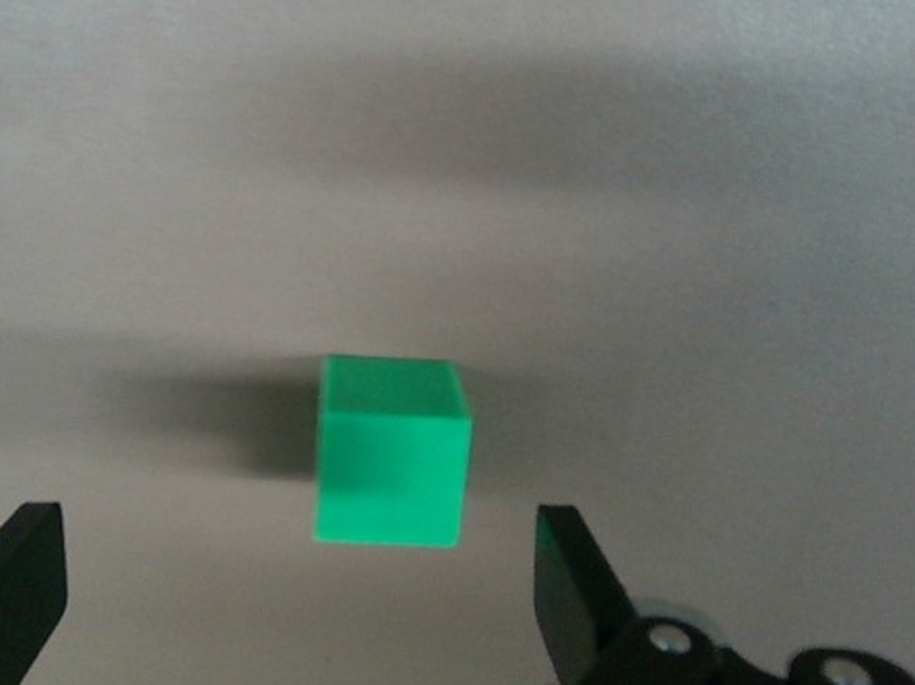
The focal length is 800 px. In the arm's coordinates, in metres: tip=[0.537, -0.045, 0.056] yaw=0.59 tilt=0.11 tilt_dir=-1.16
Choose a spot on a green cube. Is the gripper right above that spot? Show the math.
Green cube: pixel (391, 450)
Going straight down, the gripper lands at: (305, 526)
Gap right in the image ~ 0.020 m
Gap up in the image ~ 0.017 m
Image right, in the arm's axes = (cos(yaw), sin(yaw)) = (cos(0.59), sin(0.59)) = (0.831, 0.556)
Image up, in the arm's axes = (-sin(yaw), cos(yaw)) = (-0.556, 0.831)
Move = gap right * image right + gap up * image up = 0.020 * (0.831, 0.556) + 0.017 * (-0.556, 0.831) = (0.007, 0.025) m
Goal = tip + move = (0.537, -0.045) + (0.007, 0.025) = (0.544, -0.020) m
Length of the move = sqrt(0.007**2 + 0.025**2) = 0.026 m
Lined up (within 0.02 m)? 0.026 >= 0.02, so no
